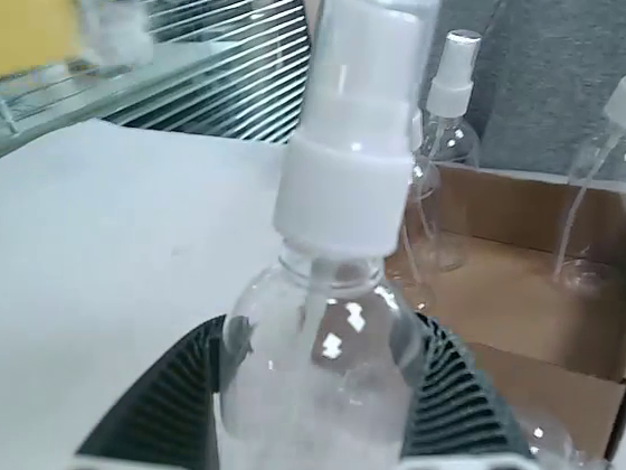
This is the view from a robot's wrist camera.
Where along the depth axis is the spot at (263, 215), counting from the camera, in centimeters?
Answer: 45.2 cm.
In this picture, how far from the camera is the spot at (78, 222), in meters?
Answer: 0.486 m.
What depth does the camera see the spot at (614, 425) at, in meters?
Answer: 0.220 m.
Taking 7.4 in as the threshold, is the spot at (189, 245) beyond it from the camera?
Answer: Yep.
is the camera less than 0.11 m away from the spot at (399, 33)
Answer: Yep.
